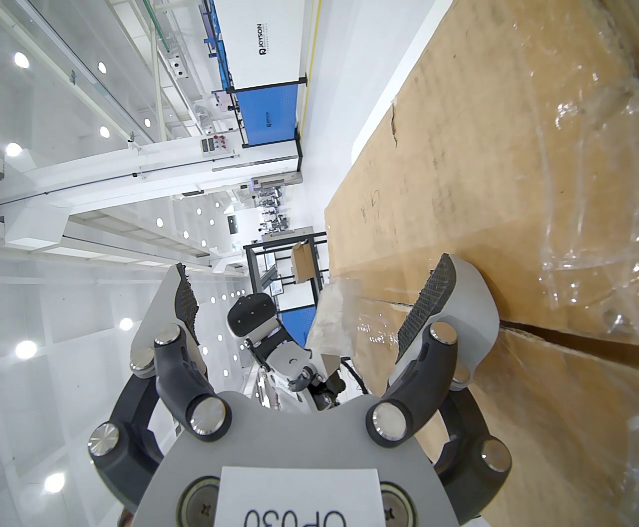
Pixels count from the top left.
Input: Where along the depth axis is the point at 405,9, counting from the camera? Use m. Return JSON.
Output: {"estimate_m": 1.152}
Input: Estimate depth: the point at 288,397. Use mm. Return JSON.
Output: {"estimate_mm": 239}
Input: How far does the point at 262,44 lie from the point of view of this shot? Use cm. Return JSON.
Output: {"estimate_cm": 274.8}
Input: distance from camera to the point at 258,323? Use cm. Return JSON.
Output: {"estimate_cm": 26.9}
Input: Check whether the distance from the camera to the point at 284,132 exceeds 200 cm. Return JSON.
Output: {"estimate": true}
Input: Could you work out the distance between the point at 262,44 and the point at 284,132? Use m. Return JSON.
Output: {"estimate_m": 1.842}
